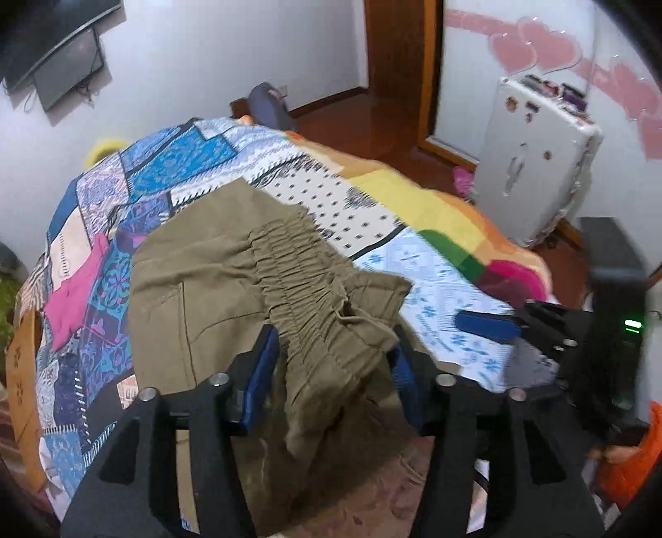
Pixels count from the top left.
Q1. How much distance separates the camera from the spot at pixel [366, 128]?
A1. Around 150.6 cm.

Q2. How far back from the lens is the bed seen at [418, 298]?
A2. 21.7 cm.

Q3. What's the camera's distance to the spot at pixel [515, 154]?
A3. I'd say 61.9 cm.

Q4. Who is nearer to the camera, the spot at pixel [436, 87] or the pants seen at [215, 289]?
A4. Looks like the pants seen at [215, 289].

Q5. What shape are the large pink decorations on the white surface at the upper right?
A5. The large pink decorations are heart-shaped.

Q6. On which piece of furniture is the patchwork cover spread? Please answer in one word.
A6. Bed

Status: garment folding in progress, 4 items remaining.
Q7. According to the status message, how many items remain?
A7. The status message states that 4 items remain.

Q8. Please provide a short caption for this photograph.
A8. A robotic gripper handles a garment above a patchwork-covered bed in a bedroom.

